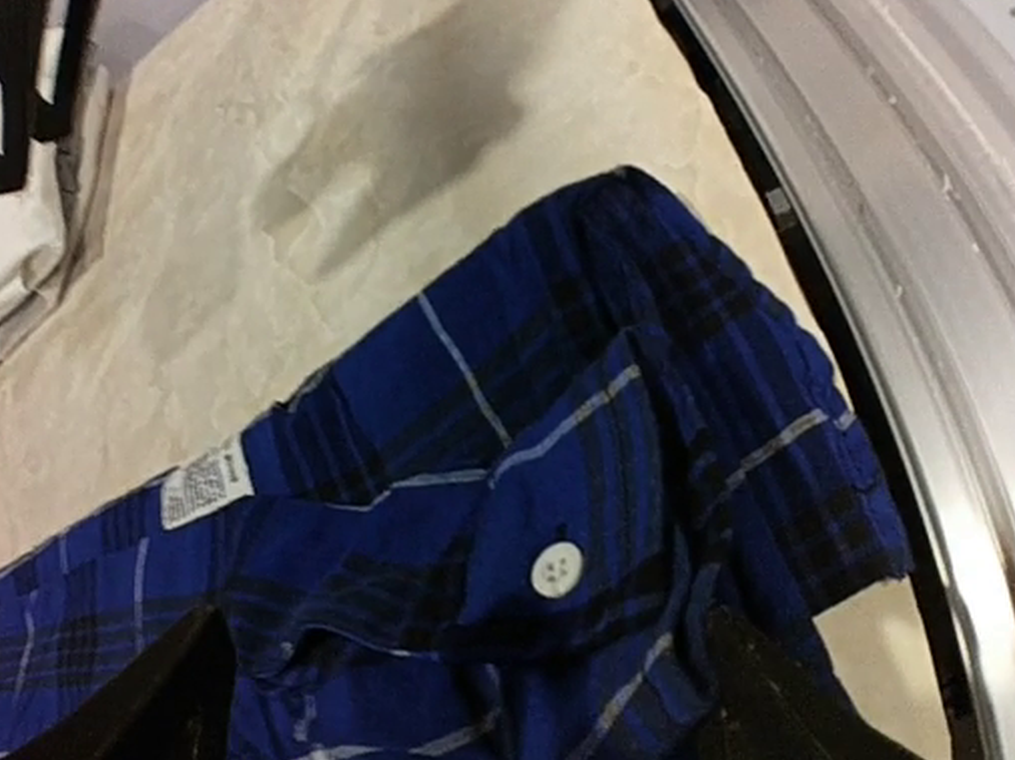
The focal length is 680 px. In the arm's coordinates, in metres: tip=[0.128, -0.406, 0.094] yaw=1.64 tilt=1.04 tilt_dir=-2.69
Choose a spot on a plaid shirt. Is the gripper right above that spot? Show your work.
Plaid shirt: at (598, 390)
Spot straight below the gripper: (574, 646)
Offset right in the picture ≈ 0.007 m
Offset up in the picture ≈ 0.057 m
Picture right, in the arm's axes = (cos(yaw), sin(yaw)) = (cos(1.64), sin(1.64)) = (-0.069, 0.998)
Picture up, in the arm's axes = (-sin(yaw), cos(yaw)) = (-0.998, -0.069)
Move = offset right × picture right + offset up × picture up = 0.007 × (-0.069, 0.998) + 0.057 × (-0.998, -0.069) = (-0.057, 0.003) m
Target = tip + move = (0.128, -0.406) + (-0.057, 0.003) = (0.071, -0.403) m
Length of the move = √((-0.057)² + 0.003²) = 0.057 m
Lined up (within 0.02 m)? 0.057 ≥ 0.02, so no
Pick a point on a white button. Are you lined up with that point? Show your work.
White button: at (558, 566)
Spot straight below the gripper: (574, 646)
Offset right in the picture ≈ -0.004 m
Offset up in the picture ≈ 0.017 m
Picture right, in the arm's axes = (cos(yaw), sin(yaw)) = (cos(1.64), sin(1.64)) = (-0.069, 0.998)
Picture up, in the arm's axes = (-sin(yaw), cos(yaw)) = (-0.998, -0.069)
Move = offset right × picture right + offset up × picture up = -0.004 × (-0.069, 0.998) + 0.017 × (-0.998, -0.069) = (-0.017, -0.005) m
Target = tip + move = (0.128, -0.406) + (-0.017, -0.005) = (0.111, -0.411) m
Length of the move = √((-0.017)² + (-0.005)²) = 0.018 m
Lined up (within 0.02 m)? 0.018 < 0.02, so yes
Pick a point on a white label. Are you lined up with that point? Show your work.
White label: at (211, 482)
Spot straight below the gripper: (574, 646)
Offset right in the picture ≈ -0.159 m
Offset up in the picture ≈ 0.056 m
Picture right, in the arm's axes = (cos(yaw), sin(yaw)) = (cos(1.64), sin(1.64)) = (-0.069, 0.998)
Picture up, in the arm's axes = (-sin(yaw), cos(yaw)) = (-0.998, -0.069)
Move = offset right × picture right + offset up × picture up = -0.159 × (-0.069, 0.998) + 0.056 × (-0.998, -0.069) = (-0.045, -0.163) m
Target = tip + move = (0.128, -0.406) + (-0.045, -0.163) = (0.083, -0.569) m
Length of the move = √((-0.045)² + (-0.163)²) = 0.169 m
Lined up (within 0.02 m)? 0.169 ≥ 0.02, so no
